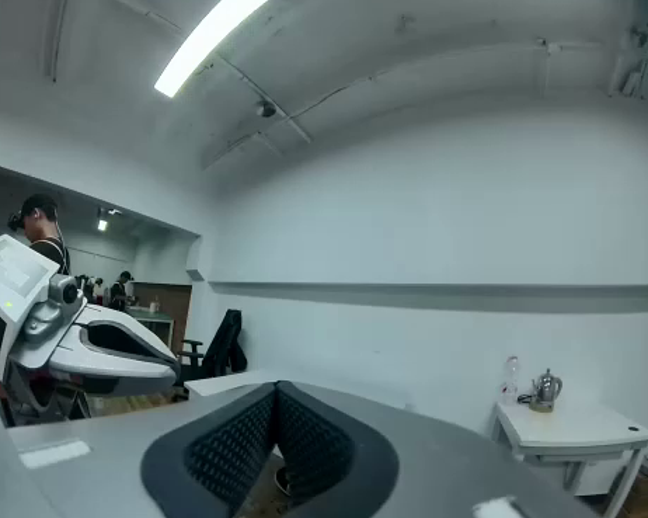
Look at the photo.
the spot at pixel (184,317) → the spot at pixel (281,163) length (metres): 2.86
the spot at pixel (324,191) → the spot at pixel (239,187) length (metres): 1.50
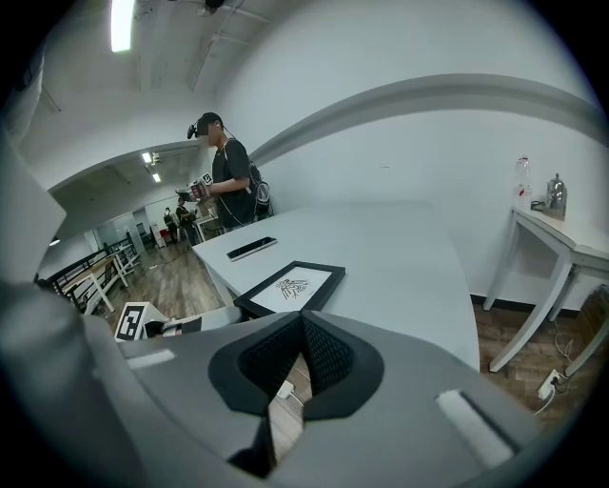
the spot at pixel (213,262) → the spot at pixel (202,271) length (metres): 2.09
the spot at pixel (352,159) → the spot at pixel (214,247) length (metres): 1.07
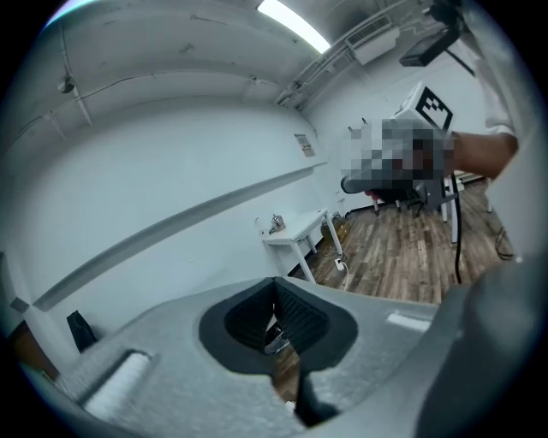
the spot at pixel (298,173) → the spot at pixel (182,221) length (metres): 2.00
the spot at pixel (157,169) → the spot at pixel (282,107) length (metres): 2.72
